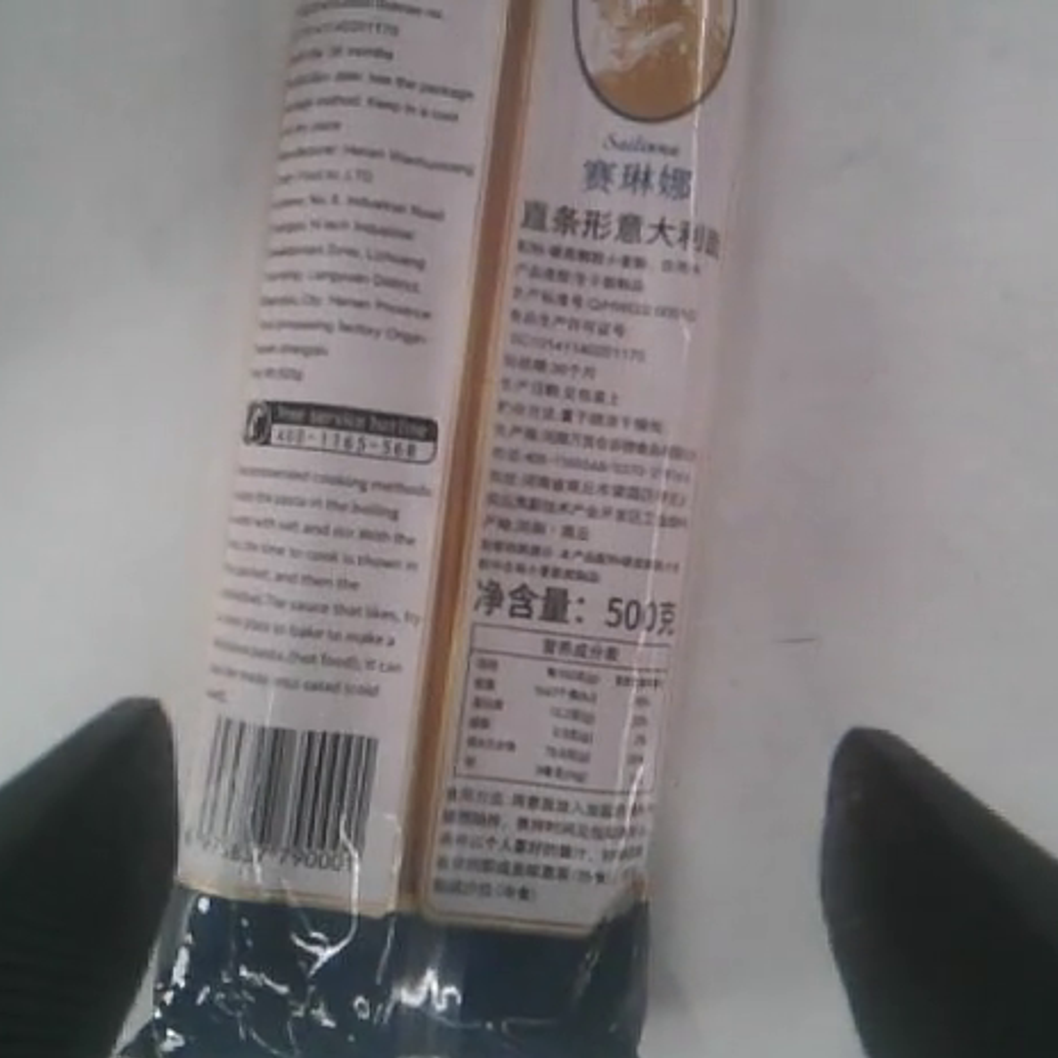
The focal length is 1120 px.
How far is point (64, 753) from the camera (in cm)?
10.1
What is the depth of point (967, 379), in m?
0.229
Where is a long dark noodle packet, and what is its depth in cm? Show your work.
Location: (470, 457)
Endpoints: (228, 509), (684, 559)
Apparent size = √((684 - 228)² + (559 - 509)²) = 459 px
Real size ≈ 8.3 cm
Distance = focal length × real size / apparent size = 1120 × 8.3 / 459 = 20.3 cm
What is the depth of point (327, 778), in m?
0.191
